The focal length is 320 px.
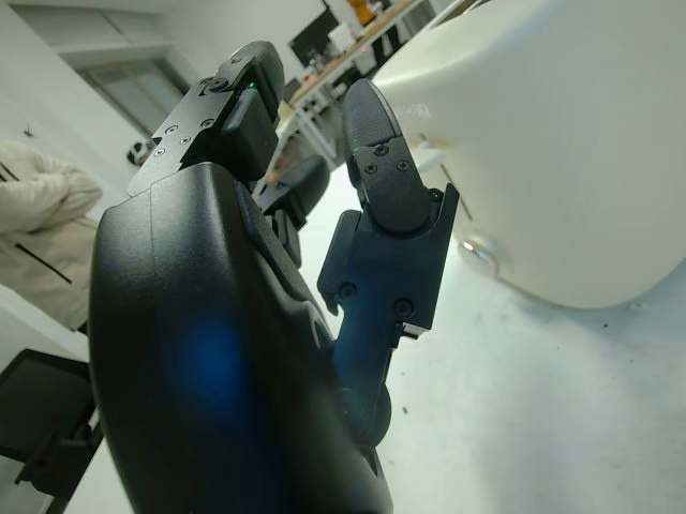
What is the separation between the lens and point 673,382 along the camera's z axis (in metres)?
0.146

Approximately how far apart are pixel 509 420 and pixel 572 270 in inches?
3.61

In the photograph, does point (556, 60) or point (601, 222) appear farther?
point (601, 222)

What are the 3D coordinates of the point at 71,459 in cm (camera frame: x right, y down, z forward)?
(-70.3, 56.4, 82.6)

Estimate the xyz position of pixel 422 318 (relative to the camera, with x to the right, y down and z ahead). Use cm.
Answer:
(2.0, 1.6, 7.3)

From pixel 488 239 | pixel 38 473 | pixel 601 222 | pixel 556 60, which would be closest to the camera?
pixel 556 60

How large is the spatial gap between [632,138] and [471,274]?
0.154 meters

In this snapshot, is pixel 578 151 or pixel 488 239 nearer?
pixel 578 151

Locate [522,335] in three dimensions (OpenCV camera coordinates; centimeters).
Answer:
(12.4, 5.7, 20.9)

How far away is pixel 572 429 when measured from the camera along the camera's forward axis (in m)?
0.160

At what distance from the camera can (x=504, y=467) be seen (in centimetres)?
16.8

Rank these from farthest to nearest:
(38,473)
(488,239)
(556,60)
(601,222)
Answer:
(38,473), (488,239), (601,222), (556,60)

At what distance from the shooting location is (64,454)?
2.680 feet

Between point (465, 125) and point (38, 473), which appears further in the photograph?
point (38, 473)

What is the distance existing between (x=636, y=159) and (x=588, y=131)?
0.030m

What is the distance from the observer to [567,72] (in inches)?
4.57

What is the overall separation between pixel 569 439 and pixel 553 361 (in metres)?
0.043

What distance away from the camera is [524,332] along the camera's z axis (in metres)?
0.210

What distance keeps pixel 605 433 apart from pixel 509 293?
3.97 inches

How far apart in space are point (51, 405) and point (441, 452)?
3.635 ft

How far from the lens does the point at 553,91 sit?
0.393 feet

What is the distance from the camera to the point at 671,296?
17.0 centimetres

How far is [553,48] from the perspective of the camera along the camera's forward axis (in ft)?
0.366
